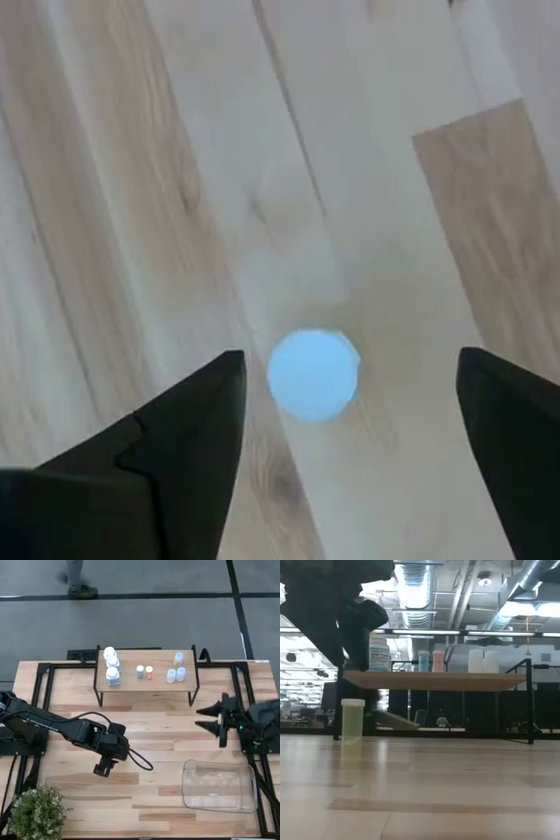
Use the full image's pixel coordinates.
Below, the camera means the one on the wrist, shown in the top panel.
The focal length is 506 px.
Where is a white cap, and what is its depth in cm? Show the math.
Position in the image: (313, 375)
Edge pixels: (313, 329), (313, 422)
Size in pixels = 422 - 329 = 93 px
Real size: about 2.7 cm
Depth = focal length * real size / size in pixels = 506 * 2.7 / 93 = 14.7 cm
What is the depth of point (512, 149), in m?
0.20
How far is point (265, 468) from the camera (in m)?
0.21
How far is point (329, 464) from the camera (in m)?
0.21
